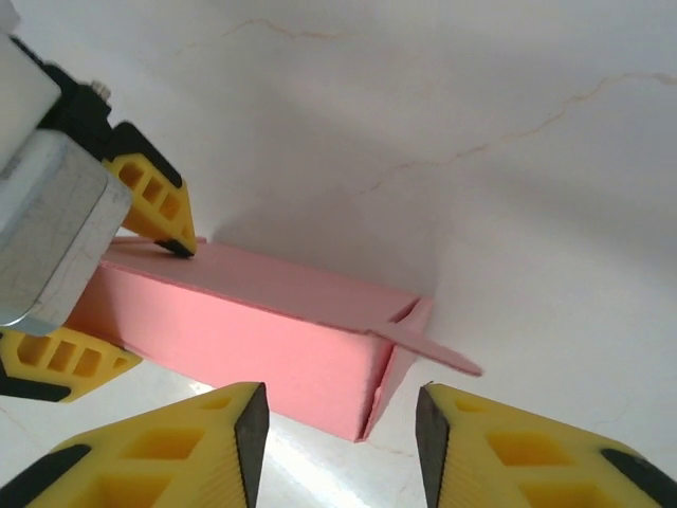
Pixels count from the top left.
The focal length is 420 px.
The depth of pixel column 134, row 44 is 32.7 cm.
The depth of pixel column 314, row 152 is 27.0 cm.
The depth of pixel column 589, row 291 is 21.5 cm.
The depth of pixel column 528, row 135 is 23.3 cm.
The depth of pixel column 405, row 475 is 23.1 cm.
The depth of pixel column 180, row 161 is 30.1 cm.
